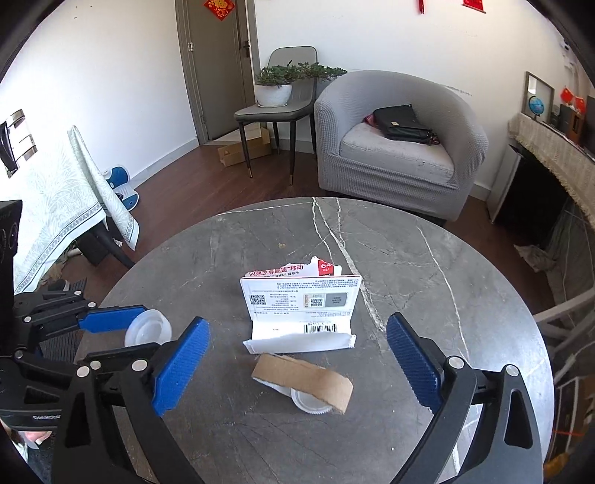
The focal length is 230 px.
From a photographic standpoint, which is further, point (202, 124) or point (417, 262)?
point (202, 124)

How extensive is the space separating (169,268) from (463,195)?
99.0 centimetres

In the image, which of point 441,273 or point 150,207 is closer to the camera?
point 441,273

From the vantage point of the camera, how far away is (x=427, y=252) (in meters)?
0.21

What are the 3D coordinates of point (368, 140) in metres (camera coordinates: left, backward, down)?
(-0.296, -0.831, -0.456)

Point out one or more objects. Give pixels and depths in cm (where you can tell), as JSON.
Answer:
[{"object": "small white cap", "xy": [309, 404], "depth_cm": 12.2}, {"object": "cloth-covered table", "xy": [56, 209]}, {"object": "brown cardboard strip", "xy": [303, 382], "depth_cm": 10.6}, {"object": "torn white card package", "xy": [301, 309], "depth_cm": 15.3}]

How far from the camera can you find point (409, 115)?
0.93 meters

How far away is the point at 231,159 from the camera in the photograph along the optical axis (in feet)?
5.07

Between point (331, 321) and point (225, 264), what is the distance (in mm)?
114

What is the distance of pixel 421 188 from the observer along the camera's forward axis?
79.5 cm

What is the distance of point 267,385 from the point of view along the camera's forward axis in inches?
5.34

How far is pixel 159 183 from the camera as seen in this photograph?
1522 millimetres

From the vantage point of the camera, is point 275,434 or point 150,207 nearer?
point 275,434

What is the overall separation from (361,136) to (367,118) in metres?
0.28

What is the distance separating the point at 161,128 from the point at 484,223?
2.57 metres

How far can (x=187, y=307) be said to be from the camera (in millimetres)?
181

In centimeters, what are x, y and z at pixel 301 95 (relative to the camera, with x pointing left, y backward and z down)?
(-2.5, -118.5, -96.3)

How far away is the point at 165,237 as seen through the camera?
1050mm
